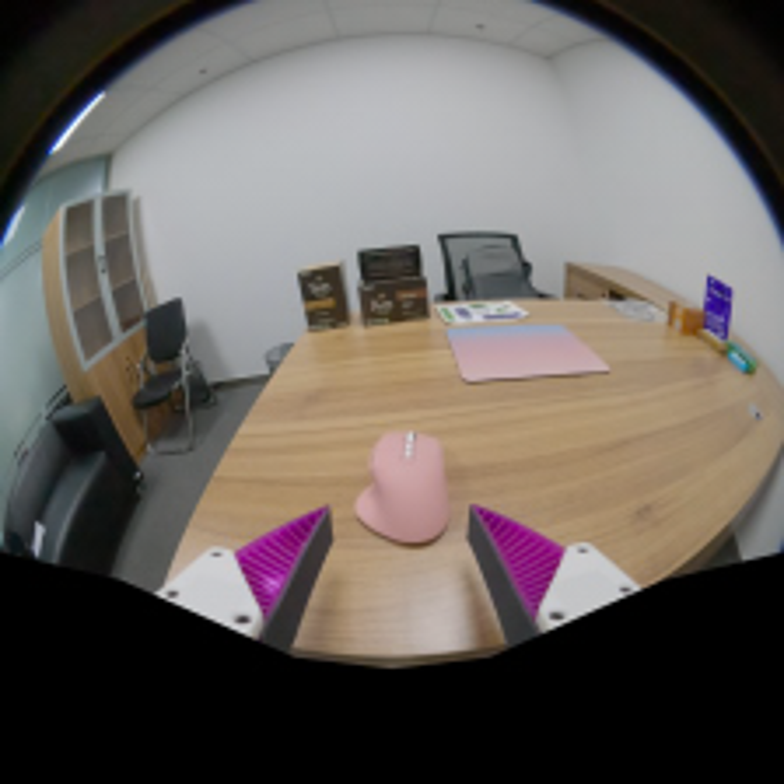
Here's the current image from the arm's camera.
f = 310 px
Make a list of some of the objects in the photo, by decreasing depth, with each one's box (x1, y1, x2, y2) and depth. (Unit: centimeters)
trash can: [266, 343, 294, 374], 191.7 cm
black office chair: [133, 298, 217, 455], 157.3 cm
black office chair: [438, 231, 553, 301], 126.8 cm
wooden cabinet: [564, 262, 693, 312], 125.8 cm
white paper: [438, 301, 528, 326], 69.8 cm
white paper: [609, 298, 665, 322], 68.9 cm
black box: [357, 276, 430, 326], 64.9 cm
black box: [298, 262, 350, 332], 64.2 cm
black box: [357, 245, 420, 284], 61.7 cm
pink mouse pad: [448, 326, 609, 382], 50.4 cm
pink computer mouse: [357, 430, 448, 542], 23.3 cm

